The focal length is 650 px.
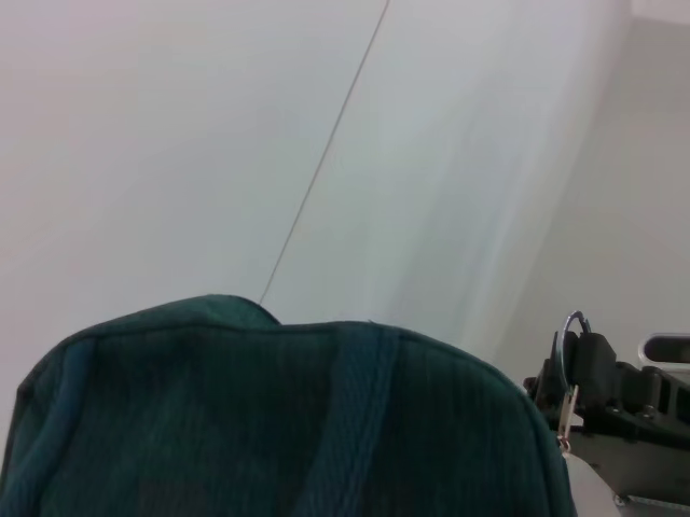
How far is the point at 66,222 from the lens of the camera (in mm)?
423

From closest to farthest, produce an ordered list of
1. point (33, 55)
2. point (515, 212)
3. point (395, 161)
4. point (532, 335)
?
point (33, 55) → point (395, 161) → point (515, 212) → point (532, 335)

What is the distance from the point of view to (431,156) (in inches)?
33.07

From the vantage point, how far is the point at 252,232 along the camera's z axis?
586 millimetres

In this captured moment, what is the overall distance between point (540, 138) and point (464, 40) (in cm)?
45.2

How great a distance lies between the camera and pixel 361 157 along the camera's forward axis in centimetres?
69.7

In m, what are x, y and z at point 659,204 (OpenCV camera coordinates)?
(0.692, -0.124, 1.433)

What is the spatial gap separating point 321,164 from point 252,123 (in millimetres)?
117

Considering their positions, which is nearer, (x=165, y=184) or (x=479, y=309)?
(x=165, y=184)

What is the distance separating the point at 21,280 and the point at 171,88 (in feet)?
0.528

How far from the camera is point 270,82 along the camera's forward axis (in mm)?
535

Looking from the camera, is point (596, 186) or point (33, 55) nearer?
point (33, 55)

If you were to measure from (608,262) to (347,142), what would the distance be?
3.184 ft

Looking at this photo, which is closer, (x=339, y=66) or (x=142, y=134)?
(x=142, y=134)

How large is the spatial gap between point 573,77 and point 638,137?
33.9cm

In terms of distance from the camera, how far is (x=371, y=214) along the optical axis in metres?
0.761

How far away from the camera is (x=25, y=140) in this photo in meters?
0.382

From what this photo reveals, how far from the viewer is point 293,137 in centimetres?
58.6

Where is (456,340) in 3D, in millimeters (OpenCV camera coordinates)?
(214, 144, 1192)

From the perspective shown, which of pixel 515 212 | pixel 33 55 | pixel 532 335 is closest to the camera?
pixel 33 55

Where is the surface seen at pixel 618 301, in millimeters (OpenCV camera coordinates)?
(597, 85, 1416)

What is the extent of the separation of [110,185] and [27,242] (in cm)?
6.5

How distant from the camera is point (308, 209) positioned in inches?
25.45
